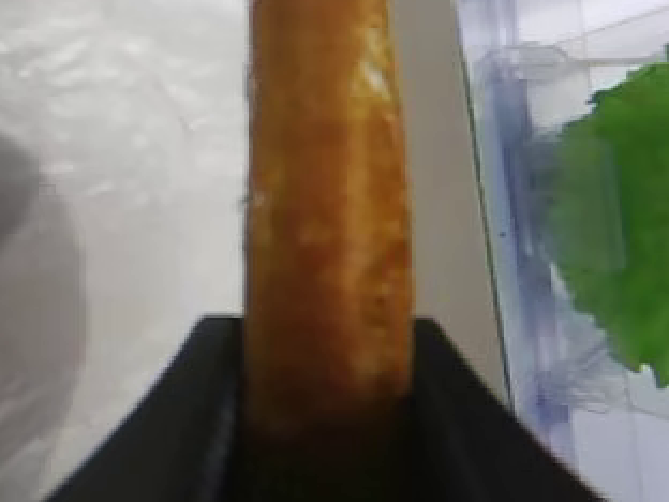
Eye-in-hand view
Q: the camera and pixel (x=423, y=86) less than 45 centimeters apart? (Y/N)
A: Y.
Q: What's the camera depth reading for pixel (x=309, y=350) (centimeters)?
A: About 10 centimeters.
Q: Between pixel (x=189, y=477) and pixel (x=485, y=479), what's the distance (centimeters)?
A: About 2 centimeters.
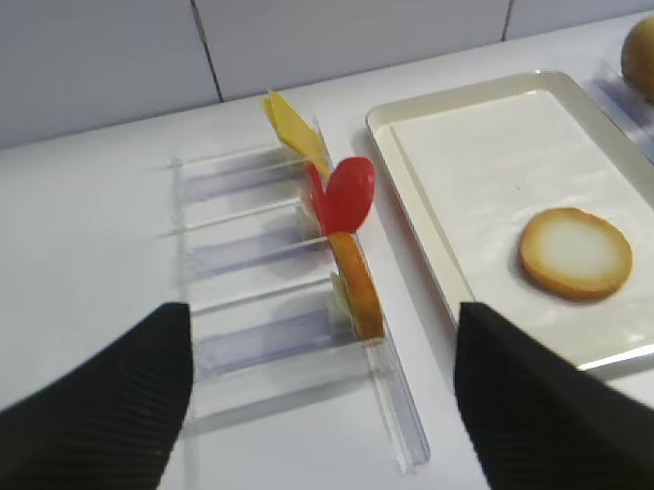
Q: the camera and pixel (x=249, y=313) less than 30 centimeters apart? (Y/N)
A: N.
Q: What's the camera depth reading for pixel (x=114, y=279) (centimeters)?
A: About 54 centimeters.
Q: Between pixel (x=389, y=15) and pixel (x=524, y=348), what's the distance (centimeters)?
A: About 65 centimeters.
